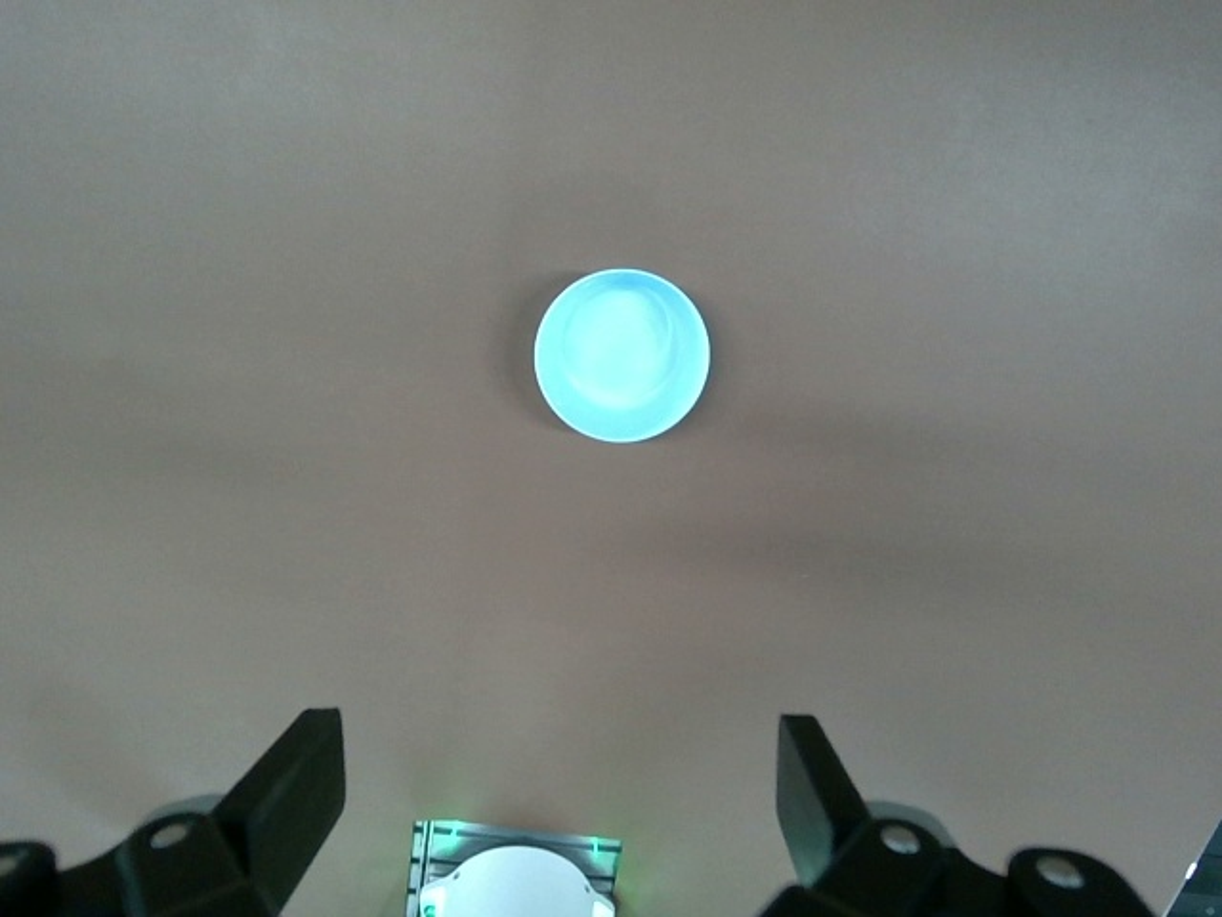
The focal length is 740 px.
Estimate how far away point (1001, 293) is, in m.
0.541
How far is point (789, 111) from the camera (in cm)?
49.7
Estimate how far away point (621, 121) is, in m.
0.495
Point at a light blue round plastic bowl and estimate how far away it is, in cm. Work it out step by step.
Location: (621, 344)
Edge pixels: (535, 356), (709, 356)
Size in the image = 709 - 535 = 174 px
Actual size ~ 12.2 cm
Distance from the camera = focal length * actual size / size in the image = 740 * 12.2 / 174 = 51.9 cm
